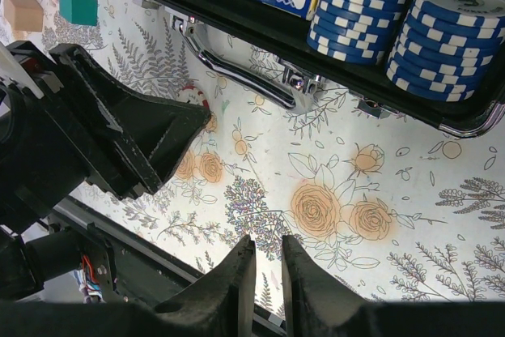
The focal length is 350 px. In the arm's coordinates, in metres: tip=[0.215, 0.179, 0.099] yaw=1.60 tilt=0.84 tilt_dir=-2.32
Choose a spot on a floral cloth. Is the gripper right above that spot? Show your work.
Floral cloth: pixel (434, 218)
Going straight down, the gripper lands at: (365, 188)
Gap right in the image ≈ 0.042 m
Gap up in the image ≈ -0.009 m
Image right, in the arm's axes = (cos(yaw), sin(yaw)) = (cos(1.60), sin(1.60)) = (-0.029, 1.000)
Image up, in the arm's axes = (-sin(yaw), cos(yaw)) = (-1.000, -0.029)
Move = gap right · image right + gap up · image up = 0.042 · (-0.029, 1.000) + (-0.009) · (-1.000, -0.029) = (0.008, 0.042) m
New position = tip + move = (0.215, 0.179) + (0.008, 0.042) = (0.223, 0.221) m
Distance to move = √(0.008² + 0.042²) = 0.043 m
Lined up (within 0.02 m)? 0.043 ≥ 0.02, so no
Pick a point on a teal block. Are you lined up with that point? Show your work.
Teal block: pixel (82, 18)
Going straight down, the gripper lands at: (365, 188)
Gap right in the image ≈ -0.306 m
Gap up in the image ≈ 0.128 m
Image right, in the arm's axes = (cos(yaw), sin(yaw)) = (cos(1.60), sin(1.60)) = (-0.029, 1.000)
Image up, in the arm's axes = (-sin(yaw), cos(yaw)) = (-1.000, -0.029)
Move = gap right · image right + gap up · image up = -0.306 · (-0.029, 1.000) + 0.128 · (-1.000, -0.029) = (-0.119, -0.310) m
New position = tip + move = (0.215, 0.179) + (-0.119, -0.310) = (0.096, -0.131) m
Distance to move = √((-0.119)² + (-0.310)²) = 0.332 m
Lined up (within 0.02 m)? 0.332 ≥ 0.02, so no
